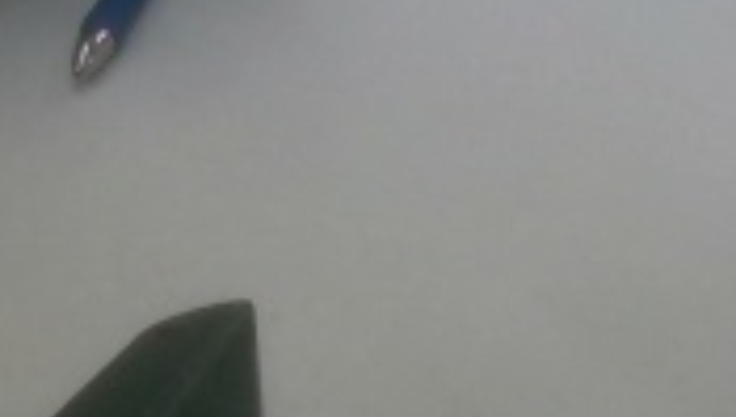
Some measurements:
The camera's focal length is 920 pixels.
Query: Less than 50 centimeters between the lens and the point at (300, 313)? True or false?
Result: true
Query: Where along the depth axis is the point at (208, 393), counting from the camera?
Result: 8.3 centimeters
Query: Quick one: depth of the point at (10, 145)?
Result: 25.7 centimeters
Query: Between the point at (733, 410) and the point at (166, 82), which is further from where the shot was taken?
Result: the point at (166, 82)
Query: From this vantage point, how far off is the point at (275, 204)?
Result: 23.2 centimeters
